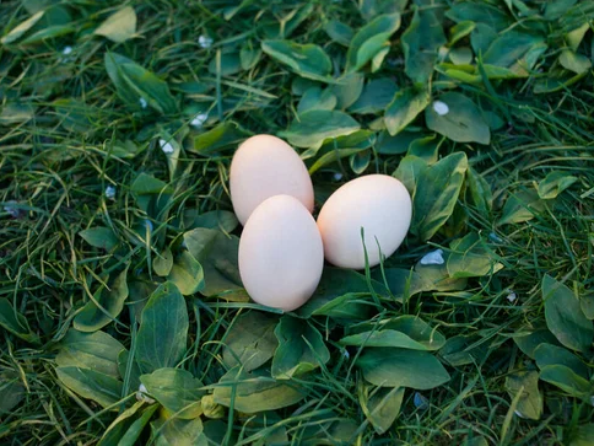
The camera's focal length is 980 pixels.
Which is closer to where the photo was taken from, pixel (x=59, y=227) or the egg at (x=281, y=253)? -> The egg at (x=281, y=253)
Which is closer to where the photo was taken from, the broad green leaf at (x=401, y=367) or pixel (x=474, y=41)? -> The broad green leaf at (x=401, y=367)
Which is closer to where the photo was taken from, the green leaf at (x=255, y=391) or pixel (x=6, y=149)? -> The green leaf at (x=255, y=391)
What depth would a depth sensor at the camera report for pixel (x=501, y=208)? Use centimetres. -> Around 54.7 centimetres
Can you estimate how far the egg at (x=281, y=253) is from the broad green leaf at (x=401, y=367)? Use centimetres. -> Around 8.3 centimetres
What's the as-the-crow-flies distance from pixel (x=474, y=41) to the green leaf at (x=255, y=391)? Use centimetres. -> Around 25.4 centimetres
